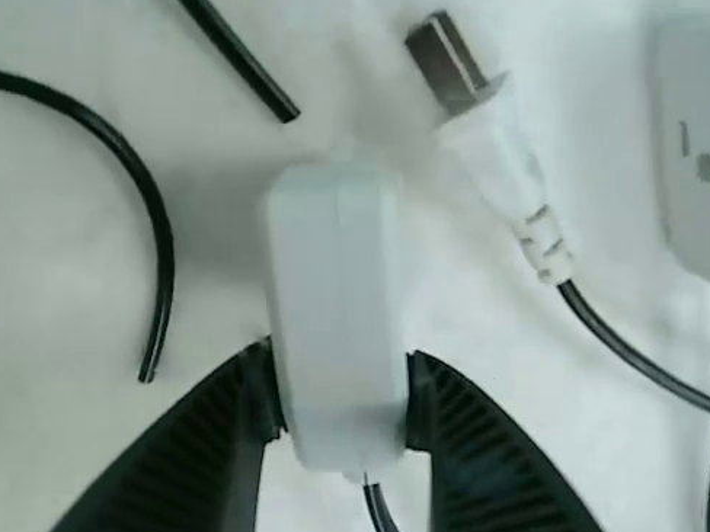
**Does the camera see the table at (x=6, y=419) from a shorter distance than the loose two-prong plug at (x=492, y=134)? Format: JSON**
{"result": false}

**Relative to the camera, is point (x=563, y=390) farther off than point (x=504, y=92)? Format: JSON**
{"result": true}

**Can you tell how far point (x=630, y=34) is from the camera? Measure in m. A rough figure will do. Format: JSON**
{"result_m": 0.13}

**How far is the table at (x=6, y=419) to the white block at (x=332, y=272)? Measure in m. A rough figure will do. Format: JSON**
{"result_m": 0.08}

**The white block at (x=332, y=272) is how far from the camera? Measure in m. A rough figure will do. Format: JSON**
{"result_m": 0.11}

**How far does point (x=594, y=292) lie from the point of view of this shot? Measure in m. A rough figure will do. Format: JSON**
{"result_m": 0.14}

**please estimate depth for point (x=152, y=6)
Measure in m. A rough figure will do. Format: JSON**
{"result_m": 0.12}

